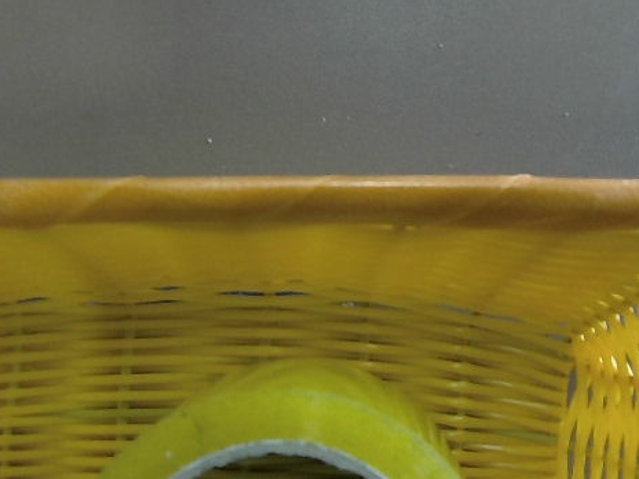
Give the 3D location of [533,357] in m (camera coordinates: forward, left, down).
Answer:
(0.195, -0.067, 0.037)

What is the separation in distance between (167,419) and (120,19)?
0.453 feet

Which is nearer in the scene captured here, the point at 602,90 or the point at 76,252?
the point at 76,252

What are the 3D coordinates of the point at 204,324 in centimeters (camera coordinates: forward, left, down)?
(20.2, 3.6, 2.7)

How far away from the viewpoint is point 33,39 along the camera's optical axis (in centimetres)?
22.2

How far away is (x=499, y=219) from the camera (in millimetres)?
144

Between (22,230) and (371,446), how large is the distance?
0.095 meters

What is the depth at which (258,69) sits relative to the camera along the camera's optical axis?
21.5cm

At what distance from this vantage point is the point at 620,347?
17.7 cm

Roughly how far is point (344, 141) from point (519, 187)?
0.084 m

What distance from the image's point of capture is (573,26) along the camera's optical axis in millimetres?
208

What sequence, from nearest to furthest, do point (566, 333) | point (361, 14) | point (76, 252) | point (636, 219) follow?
point (636, 219), point (76, 252), point (566, 333), point (361, 14)

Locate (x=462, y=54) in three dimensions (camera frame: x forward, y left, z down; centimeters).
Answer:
(21.0, -4.8, -6.2)

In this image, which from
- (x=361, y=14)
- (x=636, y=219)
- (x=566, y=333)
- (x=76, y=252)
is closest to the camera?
(x=636, y=219)

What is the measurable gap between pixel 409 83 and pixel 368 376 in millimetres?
97

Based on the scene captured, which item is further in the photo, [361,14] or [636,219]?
[361,14]

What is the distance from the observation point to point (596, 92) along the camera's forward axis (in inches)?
8.13

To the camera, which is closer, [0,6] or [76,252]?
[76,252]

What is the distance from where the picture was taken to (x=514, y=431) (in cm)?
19.5

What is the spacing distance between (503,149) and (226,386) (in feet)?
0.380

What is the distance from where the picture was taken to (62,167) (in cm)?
21.9

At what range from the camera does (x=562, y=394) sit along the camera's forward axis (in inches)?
7.62

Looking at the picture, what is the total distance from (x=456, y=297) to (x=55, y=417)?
130mm
